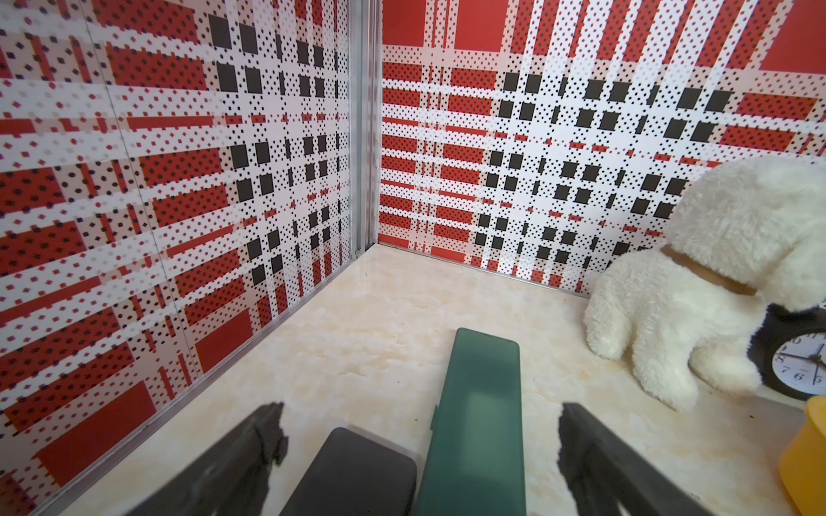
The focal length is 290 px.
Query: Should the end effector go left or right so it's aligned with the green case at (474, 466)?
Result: right
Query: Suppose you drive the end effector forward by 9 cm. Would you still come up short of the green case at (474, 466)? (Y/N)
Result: N
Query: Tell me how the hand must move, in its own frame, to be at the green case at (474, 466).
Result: right: 4.1 cm, down: 13.1 cm, forward: 5.8 cm
